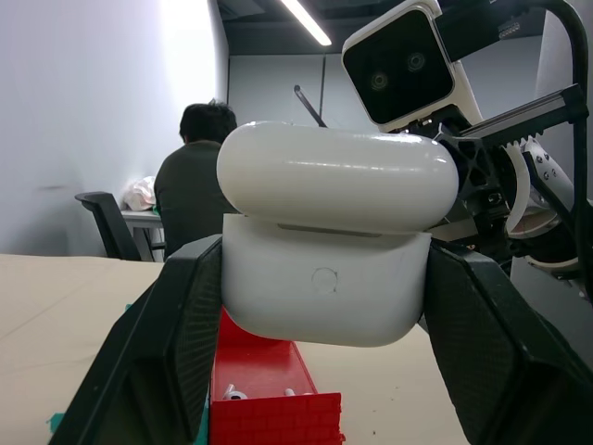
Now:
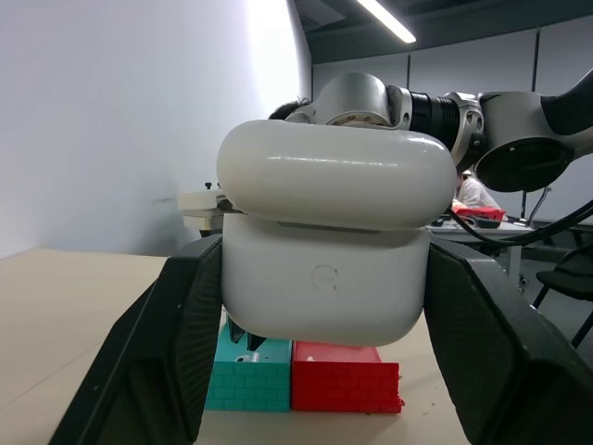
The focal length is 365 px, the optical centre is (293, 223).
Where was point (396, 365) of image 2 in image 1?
[338, 396]
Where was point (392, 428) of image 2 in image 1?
out of view
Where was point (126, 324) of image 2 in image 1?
on the gripper
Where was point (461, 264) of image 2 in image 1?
on the gripper
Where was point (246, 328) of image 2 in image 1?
on the gripper
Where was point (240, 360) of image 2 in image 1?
hidden
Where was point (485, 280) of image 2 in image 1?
on the gripper
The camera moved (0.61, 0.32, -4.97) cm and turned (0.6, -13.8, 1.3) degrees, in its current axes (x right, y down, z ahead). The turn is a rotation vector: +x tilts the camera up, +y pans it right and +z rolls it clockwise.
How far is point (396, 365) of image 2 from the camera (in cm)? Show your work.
Same point in image 1: (338, 396)
Lens distortion: small
Without the rotation = (338, 396) rotated by (-0.6, 13.8, -1.3) degrees = (437, 410)
Disparity in y = 410 - 365 = 45 px
Pixels from centre = 410 - 223 = 187 px
Depth = (focal length * move down - pixels from centre * move ahead) / disparity = (365 * 0.32 - 187 * (-4.97)) / 45 = (116.8 - (-929.39)) / 45 = 1046.19 / 45 = 23.2 cm
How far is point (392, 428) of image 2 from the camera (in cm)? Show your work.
Same point in image 1: out of view, so can't triangulate
Depth by eye ≈ 24.0 cm
